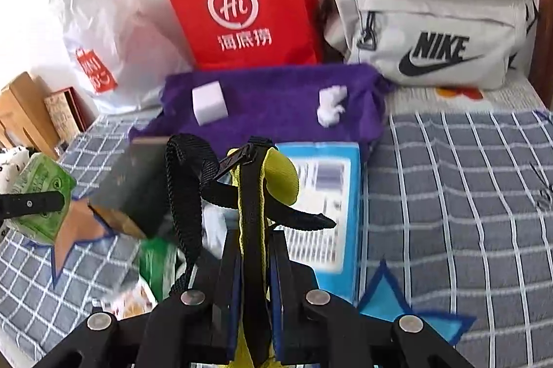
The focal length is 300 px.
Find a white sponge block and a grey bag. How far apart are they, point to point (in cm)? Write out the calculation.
White sponge block: at (209, 106), depth ≈ 46.3 cm
Grey bag: at (421, 31), depth ≈ 36.1 cm
Offset across the image ≈ 32.9 cm
Depth offset = 46.3 - 36.1 = 10.2 cm
Straight-line distance = √(offset across the image² + depth offset²) = √(32.9² + 10.2²) = 34.4 cm
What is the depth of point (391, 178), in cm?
31.6
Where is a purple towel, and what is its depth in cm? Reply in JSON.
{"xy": [274, 103], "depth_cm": 47.0}
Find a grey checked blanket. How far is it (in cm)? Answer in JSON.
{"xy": [484, 218], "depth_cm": 23.9}
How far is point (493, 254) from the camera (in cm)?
21.1
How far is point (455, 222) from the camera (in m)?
0.245
